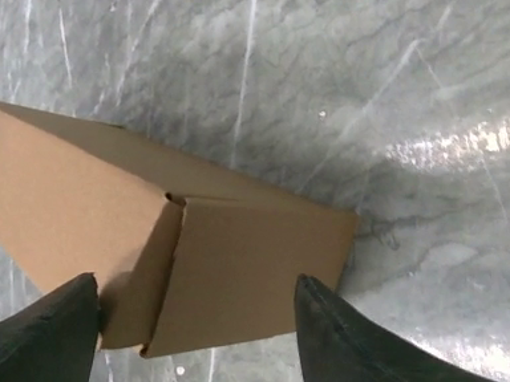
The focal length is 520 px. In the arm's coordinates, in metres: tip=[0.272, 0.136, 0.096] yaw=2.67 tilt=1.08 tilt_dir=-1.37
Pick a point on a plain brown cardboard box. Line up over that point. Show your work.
Plain brown cardboard box: at (197, 248)
Where the gripper would land: (371, 254)
Offset right in the picture ≈ -0.003 m
Offset up in the picture ≈ 0.011 m
Picture right, in the arm's axes = (cos(yaw), sin(yaw)) = (cos(2.67), sin(2.67)) = (-0.891, 0.454)
Picture up, in the arm's axes = (-sin(yaw), cos(yaw)) = (-0.454, -0.891)
Move = offset right × picture right + offset up × picture up = -0.003 × (-0.891, 0.454) + 0.011 × (-0.454, -0.891) = (-0.002, -0.011) m
Target = tip + move = (0.272, 0.136) + (-0.002, -0.011) = (0.270, 0.125) m
Distance to move = √((-0.002)² + (-0.011)²) = 0.011 m
Lined up before the move (within 0.02 m)? 0.011 < 0.02, so yes
